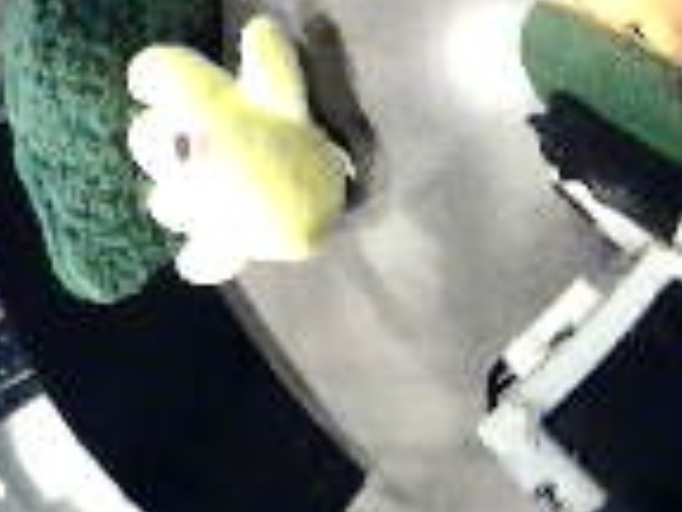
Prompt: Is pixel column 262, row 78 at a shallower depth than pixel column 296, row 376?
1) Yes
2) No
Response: 1)

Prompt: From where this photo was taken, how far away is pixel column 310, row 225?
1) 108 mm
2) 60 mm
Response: 1)

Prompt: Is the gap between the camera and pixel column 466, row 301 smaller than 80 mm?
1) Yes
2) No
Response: 2)

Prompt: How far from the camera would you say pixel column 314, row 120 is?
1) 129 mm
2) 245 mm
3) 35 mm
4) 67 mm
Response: 1)

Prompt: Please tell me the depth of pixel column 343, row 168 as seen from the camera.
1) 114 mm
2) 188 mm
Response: 1)

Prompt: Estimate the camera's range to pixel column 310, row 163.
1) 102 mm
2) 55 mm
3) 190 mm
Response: 1)

